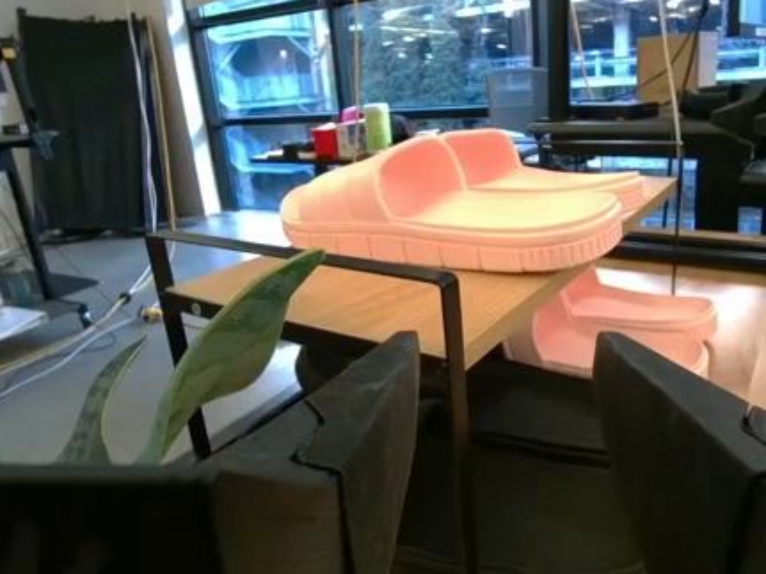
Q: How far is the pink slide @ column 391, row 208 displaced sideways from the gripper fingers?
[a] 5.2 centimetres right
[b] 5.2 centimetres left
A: [b] 5.2 centimetres left
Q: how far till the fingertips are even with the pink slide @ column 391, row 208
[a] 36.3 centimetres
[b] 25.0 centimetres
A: [b] 25.0 centimetres
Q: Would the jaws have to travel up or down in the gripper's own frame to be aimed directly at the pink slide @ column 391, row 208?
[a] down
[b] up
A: [a] down
